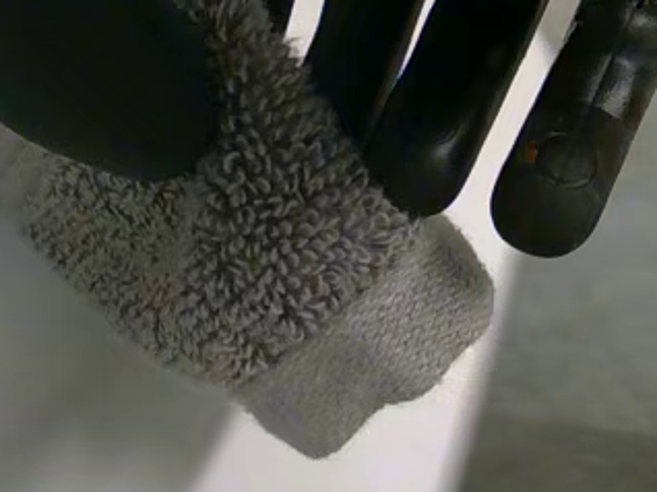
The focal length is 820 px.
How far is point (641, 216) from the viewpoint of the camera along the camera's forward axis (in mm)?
698

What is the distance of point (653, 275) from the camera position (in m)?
0.729

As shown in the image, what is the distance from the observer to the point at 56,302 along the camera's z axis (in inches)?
7.94

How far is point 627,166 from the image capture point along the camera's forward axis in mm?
677
